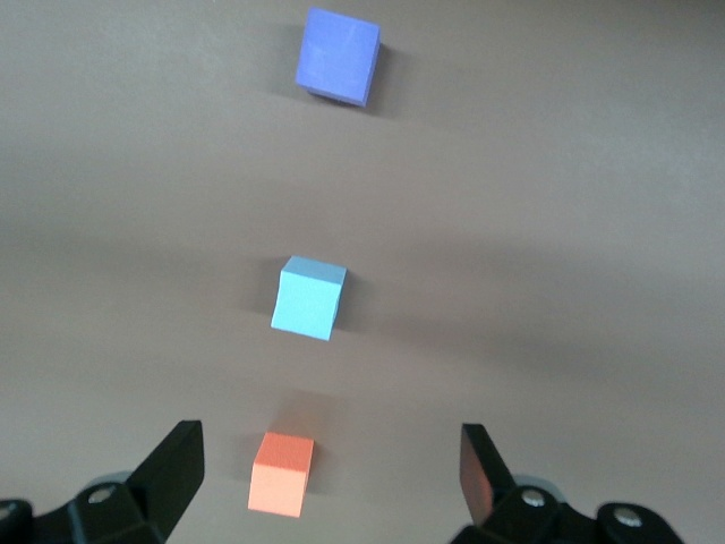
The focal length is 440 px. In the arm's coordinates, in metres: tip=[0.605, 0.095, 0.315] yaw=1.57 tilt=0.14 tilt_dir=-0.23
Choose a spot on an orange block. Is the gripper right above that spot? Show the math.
Orange block: pixel (280, 470)
Spot straight below the gripper: (362, 253)
Error right in the picture ≈ -0.092 m
Error up in the picture ≈ -0.235 m
Picture right, in the arm's axes = (cos(yaw), sin(yaw)) = (cos(1.57), sin(1.57)) = (0.001, 1.000)
Picture up, in the arm's axes = (-sin(yaw), cos(yaw)) = (-1.000, 0.001)
Move = error right × picture right + error up × picture up = -0.092 × (0.001, 1.000) + (-0.235) × (-1.000, 0.001) = (0.235, -0.092) m
Goal = tip + move = (0.605, 0.095) + (0.235, -0.092) = (0.840, 0.003) m
Length of the move = √(0.235² + (-0.092)²) = 0.252 m
Lined up (within 0.02 m)? 0.252 ≥ 0.02, so no
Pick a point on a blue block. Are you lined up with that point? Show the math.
Blue block: pixel (341, 44)
Spot straight below the gripper: (362, 253)
Error right in the picture ≈ -0.014 m
Error up in the picture ≈ 0.191 m
Picture right, in the arm's axes = (cos(yaw), sin(yaw)) = (cos(1.57), sin(1.57)) = (0.001, 1.000)
Picture up, in the arm's axes = (-sin(yaw), cos(yaw)) = (-1.000, 0.001)
Move = error right × picture right + error up × picture up = -0.014 × (0.001, 1.000) + 0.191 × (-1.000, 0.001) = (-0.191, -0.014) m
Goal = tip + move = (0.605, 0.095) + (-0.191, -0.014) = (0.414, 0.081) m
Length of the move = √((-0.191)² + (-0.014)²) = 0.192 m
Lined up (within 0.02 m)? 0.192 ≥ 0.02, so no
